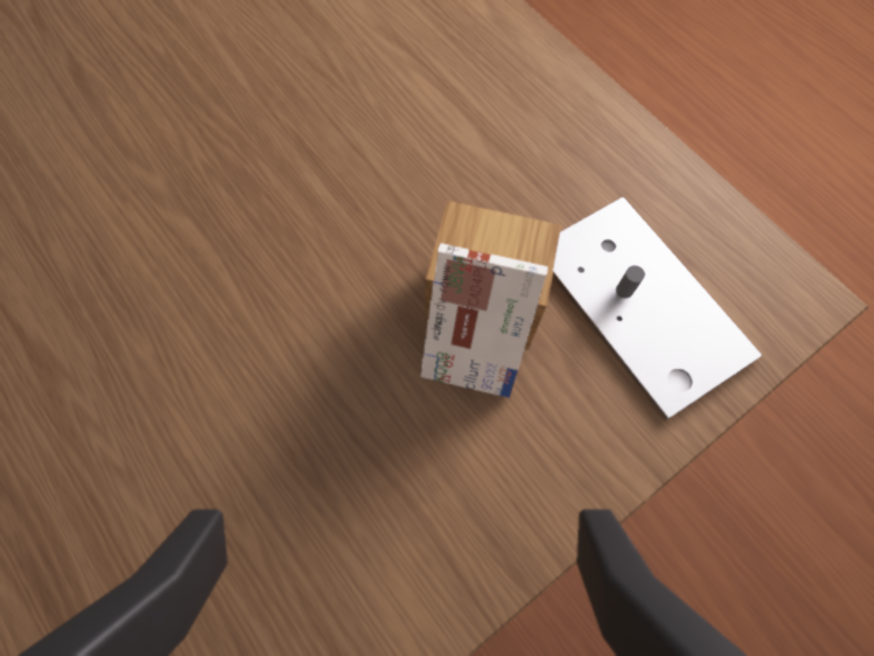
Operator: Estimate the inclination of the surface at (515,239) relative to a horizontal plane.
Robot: 0°.
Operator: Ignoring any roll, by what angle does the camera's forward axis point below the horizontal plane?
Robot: 67°.
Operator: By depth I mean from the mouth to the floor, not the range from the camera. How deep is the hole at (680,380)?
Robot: 0.4 centimetres.
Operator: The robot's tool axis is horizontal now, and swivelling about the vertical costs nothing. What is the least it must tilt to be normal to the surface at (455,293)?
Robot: 24°.
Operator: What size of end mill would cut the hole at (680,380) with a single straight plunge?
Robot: 2.1 centimetres.
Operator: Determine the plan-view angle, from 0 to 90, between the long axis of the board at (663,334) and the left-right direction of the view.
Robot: 58°.
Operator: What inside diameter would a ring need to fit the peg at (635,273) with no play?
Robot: 1.6 centimetres.
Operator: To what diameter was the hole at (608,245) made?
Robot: 1.5 centimetres.
